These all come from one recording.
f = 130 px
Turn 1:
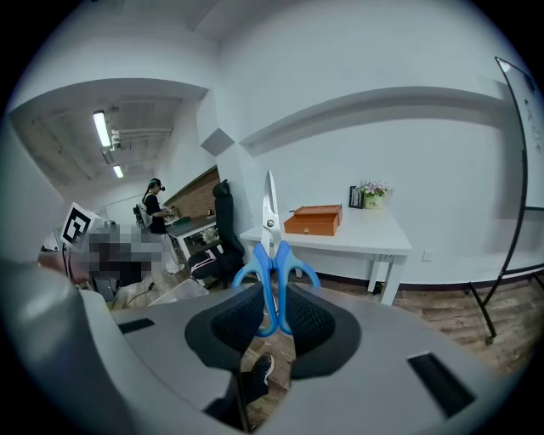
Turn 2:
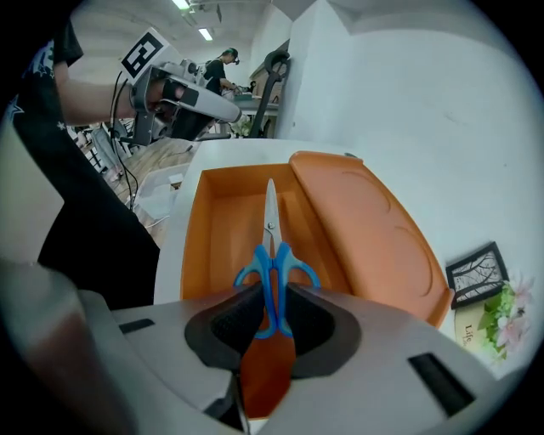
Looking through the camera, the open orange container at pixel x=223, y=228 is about 0.2m away.
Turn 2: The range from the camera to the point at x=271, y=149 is 0.4m.
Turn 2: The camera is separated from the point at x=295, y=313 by 0.1m.
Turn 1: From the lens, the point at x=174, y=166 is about 2.8m away.
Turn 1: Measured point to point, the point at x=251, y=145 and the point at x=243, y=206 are 0.7m apart.
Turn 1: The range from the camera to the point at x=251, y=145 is 1.4m.
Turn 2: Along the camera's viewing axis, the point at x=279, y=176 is 0.2m out.
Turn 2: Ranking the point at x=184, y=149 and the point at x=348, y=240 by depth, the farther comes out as the point at x=184, y=149.
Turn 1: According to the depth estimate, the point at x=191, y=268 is 1.2m from the camera.
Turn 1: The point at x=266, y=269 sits 0.1m from the camera.
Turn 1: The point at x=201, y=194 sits 2.5m from the camera.
